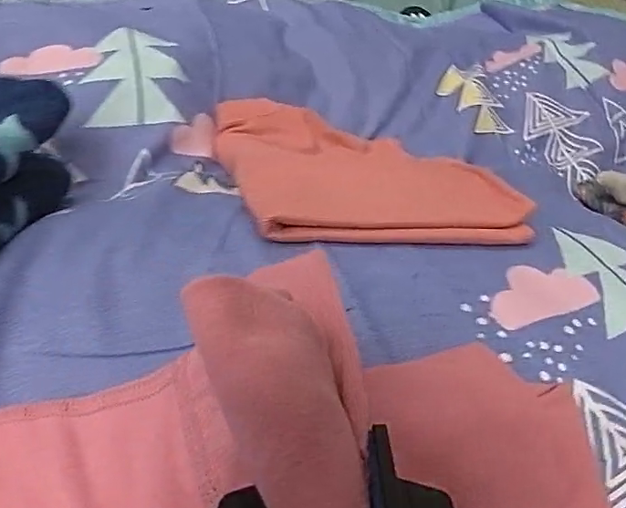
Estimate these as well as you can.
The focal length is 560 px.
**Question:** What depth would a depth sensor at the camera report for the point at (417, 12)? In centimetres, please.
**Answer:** about 95.5 cm

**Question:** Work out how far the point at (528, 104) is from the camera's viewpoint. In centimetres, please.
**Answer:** about 64.6 cm

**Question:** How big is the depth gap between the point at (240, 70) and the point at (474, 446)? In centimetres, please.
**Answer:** about 33.3 cm

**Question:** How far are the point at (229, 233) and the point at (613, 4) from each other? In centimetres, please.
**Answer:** about 108.1 cm

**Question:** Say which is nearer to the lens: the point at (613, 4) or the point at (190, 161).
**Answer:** the point at (190, 161)

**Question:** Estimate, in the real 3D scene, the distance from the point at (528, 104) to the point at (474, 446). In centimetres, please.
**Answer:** about 53.6 cm

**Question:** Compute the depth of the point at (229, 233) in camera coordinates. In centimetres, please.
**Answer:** about 32.1 cm

